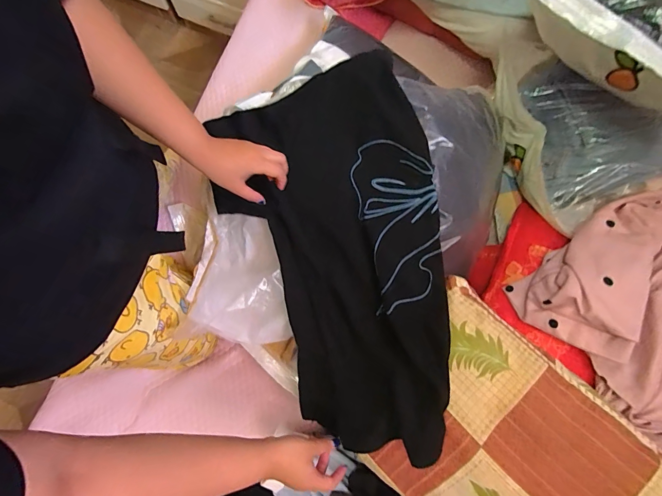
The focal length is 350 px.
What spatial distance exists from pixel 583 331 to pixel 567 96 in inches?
16.77

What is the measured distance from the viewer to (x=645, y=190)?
0.609 metres

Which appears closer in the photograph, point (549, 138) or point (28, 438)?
point (28, 438)

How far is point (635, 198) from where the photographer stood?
0.592 meters

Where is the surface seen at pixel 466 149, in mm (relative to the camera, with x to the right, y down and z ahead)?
(212, -155, 551)

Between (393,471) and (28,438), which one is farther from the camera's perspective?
(393,471)

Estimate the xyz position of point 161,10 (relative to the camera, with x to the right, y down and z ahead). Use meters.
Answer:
(-0.649, -0.910, 1.347)

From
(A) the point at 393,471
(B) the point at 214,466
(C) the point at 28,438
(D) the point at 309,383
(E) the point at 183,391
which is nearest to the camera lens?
(C) the point at 28,438

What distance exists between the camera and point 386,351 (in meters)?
0.536

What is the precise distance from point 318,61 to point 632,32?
50.1 cm

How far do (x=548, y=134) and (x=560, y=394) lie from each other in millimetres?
465

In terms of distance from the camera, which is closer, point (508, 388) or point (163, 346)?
point (508, 388)

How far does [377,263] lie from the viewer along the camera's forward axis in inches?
21.55

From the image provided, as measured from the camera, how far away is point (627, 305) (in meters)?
0.495

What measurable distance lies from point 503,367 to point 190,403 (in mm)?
592

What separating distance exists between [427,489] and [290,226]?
0.439 meters

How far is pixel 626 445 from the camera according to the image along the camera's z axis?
44.6 centimetres

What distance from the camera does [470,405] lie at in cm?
48.5

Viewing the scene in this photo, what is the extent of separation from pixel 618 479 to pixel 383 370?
0.313 meters

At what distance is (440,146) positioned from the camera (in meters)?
0.534

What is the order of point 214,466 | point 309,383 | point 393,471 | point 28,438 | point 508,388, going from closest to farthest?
point 28,438 < point 214,466 < point 508,388 < point 393,471 < point 309,383

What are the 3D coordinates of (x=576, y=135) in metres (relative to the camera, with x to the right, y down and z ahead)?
(0.439, -0.201, 0.629)

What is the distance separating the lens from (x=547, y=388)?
1.560 feet
